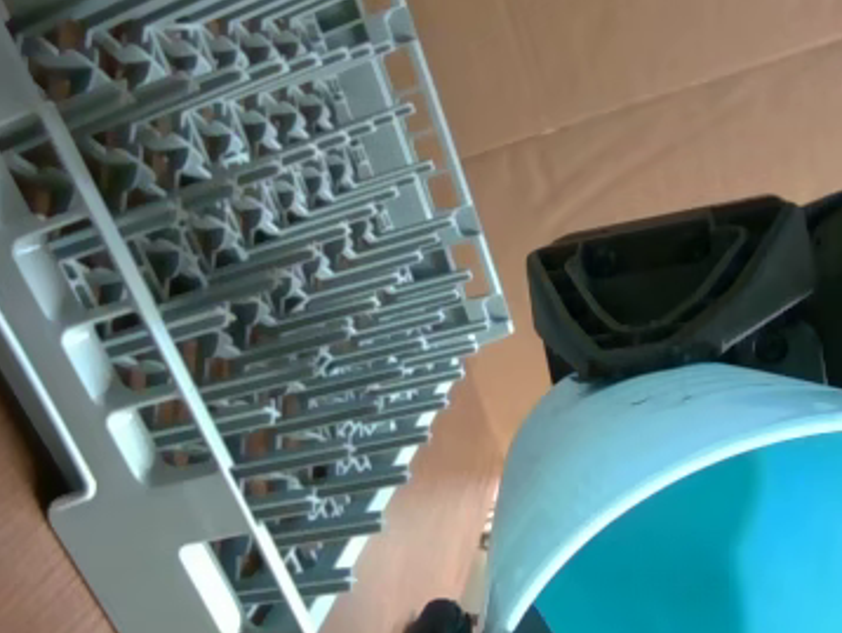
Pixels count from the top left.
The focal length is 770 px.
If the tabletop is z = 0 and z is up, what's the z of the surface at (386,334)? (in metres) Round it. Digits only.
0.06
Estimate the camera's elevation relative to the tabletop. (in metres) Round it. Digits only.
0.31
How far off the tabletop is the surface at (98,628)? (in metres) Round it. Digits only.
0.00
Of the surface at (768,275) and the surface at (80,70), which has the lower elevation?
surface at (80,70)
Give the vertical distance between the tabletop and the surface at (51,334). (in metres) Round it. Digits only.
0.06
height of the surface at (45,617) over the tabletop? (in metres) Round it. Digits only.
0.00
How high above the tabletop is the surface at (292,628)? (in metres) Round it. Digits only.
0.09
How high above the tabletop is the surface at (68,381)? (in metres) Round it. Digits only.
0.05
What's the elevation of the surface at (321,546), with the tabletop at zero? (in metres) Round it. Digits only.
0.05
